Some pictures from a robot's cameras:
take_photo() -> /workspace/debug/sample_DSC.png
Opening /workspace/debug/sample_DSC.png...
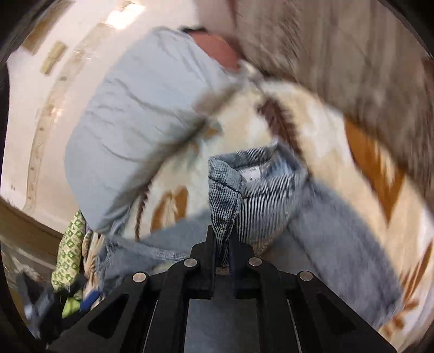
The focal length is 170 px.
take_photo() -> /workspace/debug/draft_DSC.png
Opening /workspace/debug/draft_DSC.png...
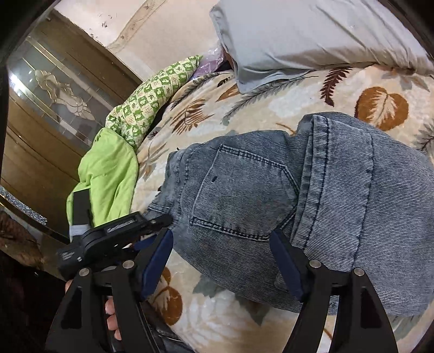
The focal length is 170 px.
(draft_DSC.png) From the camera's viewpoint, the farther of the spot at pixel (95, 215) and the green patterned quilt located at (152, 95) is the green patterned quilt located at (152, 95).
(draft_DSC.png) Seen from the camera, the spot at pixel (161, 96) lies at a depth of 531mm.
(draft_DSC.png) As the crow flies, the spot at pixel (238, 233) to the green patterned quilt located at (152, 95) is 575mm.
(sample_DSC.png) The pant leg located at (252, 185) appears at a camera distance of 124mm.
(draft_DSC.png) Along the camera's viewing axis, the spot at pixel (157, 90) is 514mm out.
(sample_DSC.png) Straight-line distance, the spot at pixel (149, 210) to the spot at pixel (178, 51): 409mm.
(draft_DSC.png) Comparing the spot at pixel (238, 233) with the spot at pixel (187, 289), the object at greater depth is the spot at pixel (187, 289).
